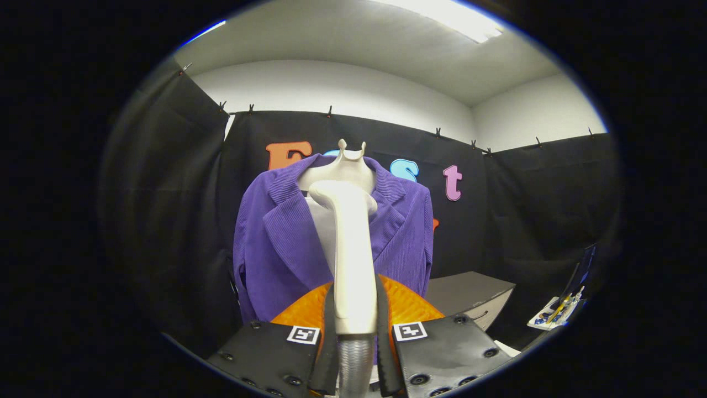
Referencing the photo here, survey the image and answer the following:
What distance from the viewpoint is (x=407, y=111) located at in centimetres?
181.4

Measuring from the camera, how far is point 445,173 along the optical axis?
47.18 inches

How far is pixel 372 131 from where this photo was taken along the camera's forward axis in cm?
111.5

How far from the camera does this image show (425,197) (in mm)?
414

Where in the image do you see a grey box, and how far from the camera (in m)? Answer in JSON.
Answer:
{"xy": [469, 296], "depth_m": 0.543}

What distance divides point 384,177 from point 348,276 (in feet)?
1.00

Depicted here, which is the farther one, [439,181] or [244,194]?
[439,181]

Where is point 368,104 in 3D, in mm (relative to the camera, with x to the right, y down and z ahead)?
(116, -1275, 1688)

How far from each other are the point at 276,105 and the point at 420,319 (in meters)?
2.02

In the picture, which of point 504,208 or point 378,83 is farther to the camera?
point 378,83

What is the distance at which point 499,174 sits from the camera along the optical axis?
123.9cm

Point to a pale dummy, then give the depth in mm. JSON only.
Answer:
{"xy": [345, 168], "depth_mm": 389}

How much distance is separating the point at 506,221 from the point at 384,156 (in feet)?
3.96

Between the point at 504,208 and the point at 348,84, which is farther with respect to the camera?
the point at 348,84

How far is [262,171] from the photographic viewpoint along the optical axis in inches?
37.30

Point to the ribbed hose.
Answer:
[354, 365]

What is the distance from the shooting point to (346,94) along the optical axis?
1.63 metres

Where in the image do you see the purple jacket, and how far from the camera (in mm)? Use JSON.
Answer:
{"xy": [276, 249], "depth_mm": 296}

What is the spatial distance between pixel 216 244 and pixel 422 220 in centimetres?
107.5

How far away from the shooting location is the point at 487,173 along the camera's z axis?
134.8 centimetres

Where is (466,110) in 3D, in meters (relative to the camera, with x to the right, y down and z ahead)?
(1.765, -1.776, 2.137)

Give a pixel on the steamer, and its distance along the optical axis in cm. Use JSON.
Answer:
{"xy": [349, 243], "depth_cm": 12.8}
